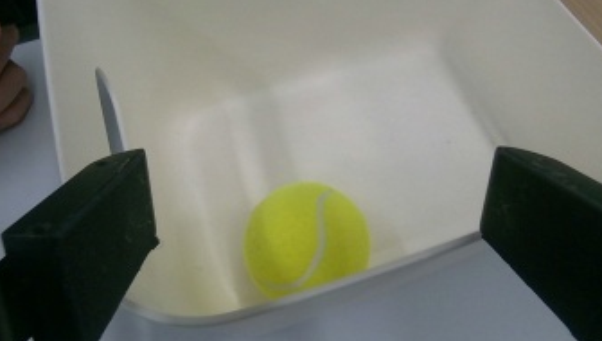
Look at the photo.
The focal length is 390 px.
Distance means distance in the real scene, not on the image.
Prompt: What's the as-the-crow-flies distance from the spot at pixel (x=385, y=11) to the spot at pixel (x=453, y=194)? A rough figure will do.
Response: About 5 inches, straight-line.

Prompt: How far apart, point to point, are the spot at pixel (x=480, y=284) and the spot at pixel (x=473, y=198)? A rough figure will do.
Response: Approximately 2 inches.

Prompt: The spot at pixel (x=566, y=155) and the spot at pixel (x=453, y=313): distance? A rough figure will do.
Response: Roughly 5 inches in a straight line.

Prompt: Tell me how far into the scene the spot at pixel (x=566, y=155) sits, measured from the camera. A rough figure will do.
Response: The spot at pixel (x=566, y=155) sits about 10 inches away.

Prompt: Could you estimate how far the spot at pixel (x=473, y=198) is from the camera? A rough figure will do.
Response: The spot at pixel (x=473, y=198) sits about 11 inches away.

